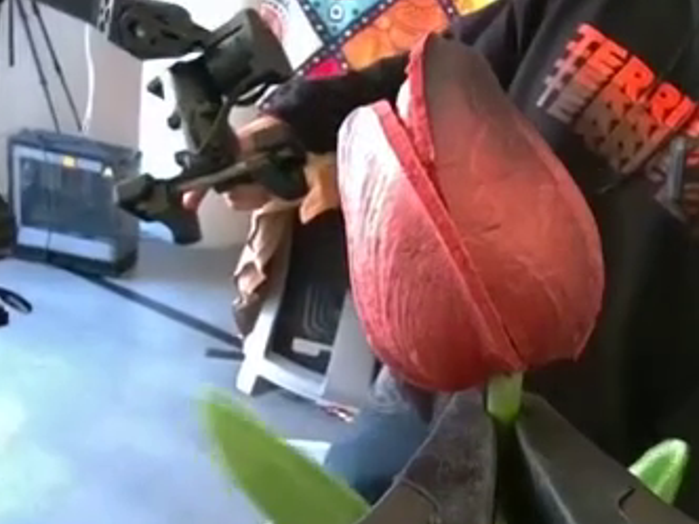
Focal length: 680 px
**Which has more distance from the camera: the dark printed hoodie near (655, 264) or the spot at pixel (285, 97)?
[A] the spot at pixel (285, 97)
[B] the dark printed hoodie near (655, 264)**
A

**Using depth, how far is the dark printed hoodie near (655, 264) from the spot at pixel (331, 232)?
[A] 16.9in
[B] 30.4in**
B

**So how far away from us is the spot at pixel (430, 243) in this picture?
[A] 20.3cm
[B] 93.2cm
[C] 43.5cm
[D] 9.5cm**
D

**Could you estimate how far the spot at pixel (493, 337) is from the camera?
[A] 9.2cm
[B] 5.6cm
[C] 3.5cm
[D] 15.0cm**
A

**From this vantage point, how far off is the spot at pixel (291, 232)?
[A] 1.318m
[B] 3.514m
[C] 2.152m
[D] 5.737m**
A

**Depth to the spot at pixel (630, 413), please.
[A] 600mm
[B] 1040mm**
A

